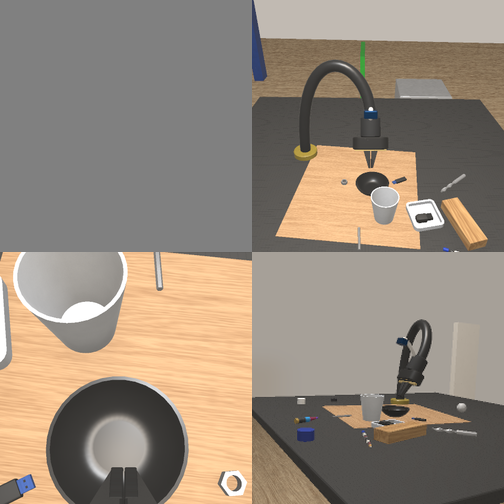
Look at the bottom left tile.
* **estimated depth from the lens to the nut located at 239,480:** 24.3 cm
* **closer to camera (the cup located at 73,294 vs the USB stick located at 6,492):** The USB stick
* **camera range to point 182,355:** 28.5 cm
